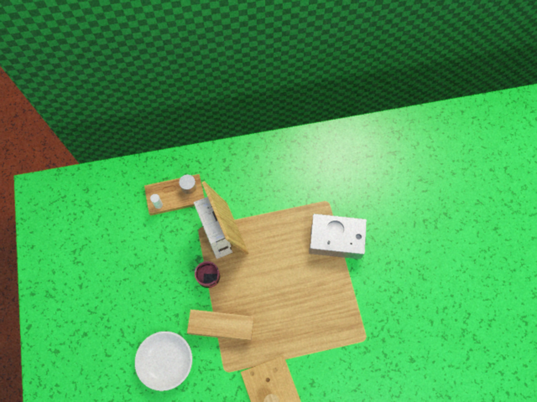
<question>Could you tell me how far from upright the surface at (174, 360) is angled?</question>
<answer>~90 deg</answer>
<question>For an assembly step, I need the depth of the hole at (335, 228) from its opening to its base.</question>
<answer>~0.01 metres</answer>
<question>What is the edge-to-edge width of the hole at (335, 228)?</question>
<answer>~0.03 metres</answer>
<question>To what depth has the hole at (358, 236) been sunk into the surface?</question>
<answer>~0.01 metres</answer>
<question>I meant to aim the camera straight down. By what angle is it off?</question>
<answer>~20 deg</answer>
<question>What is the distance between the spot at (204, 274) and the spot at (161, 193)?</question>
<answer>~0.18 metres</answer>
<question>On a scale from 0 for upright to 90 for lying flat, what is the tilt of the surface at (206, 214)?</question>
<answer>~90 deg</answer>
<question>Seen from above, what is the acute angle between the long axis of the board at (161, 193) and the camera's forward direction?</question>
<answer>~77 deg</answer>
